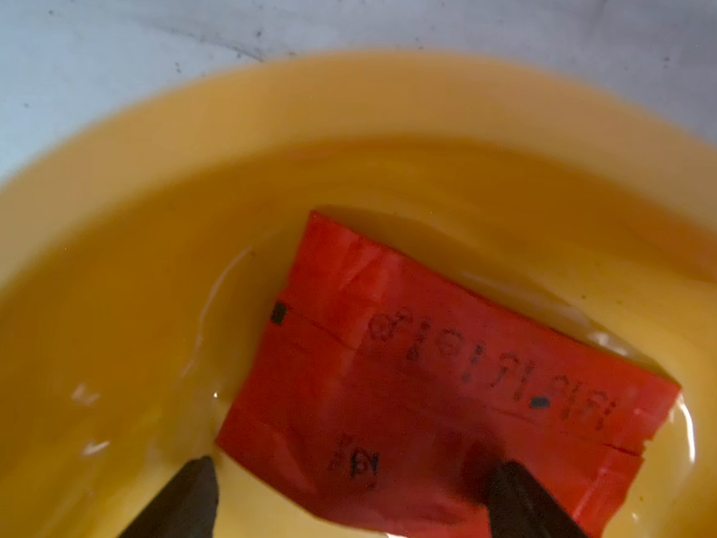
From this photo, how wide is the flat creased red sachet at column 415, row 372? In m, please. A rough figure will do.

0.05

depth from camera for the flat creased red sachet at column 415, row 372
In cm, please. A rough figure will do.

9

